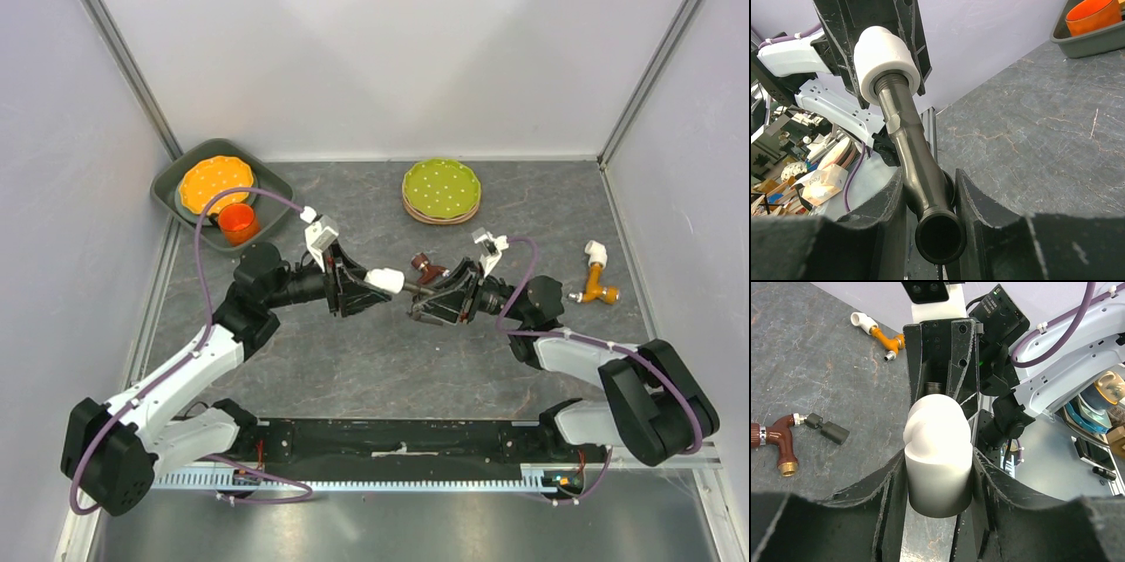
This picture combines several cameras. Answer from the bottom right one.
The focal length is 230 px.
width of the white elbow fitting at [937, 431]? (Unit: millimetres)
The white elbow fitting at [937, 431]: about 35 millimetres.
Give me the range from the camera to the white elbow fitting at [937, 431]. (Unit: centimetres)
Approximately 11.4 centimetres.
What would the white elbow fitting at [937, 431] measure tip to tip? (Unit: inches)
Roughly 2.9 inches.
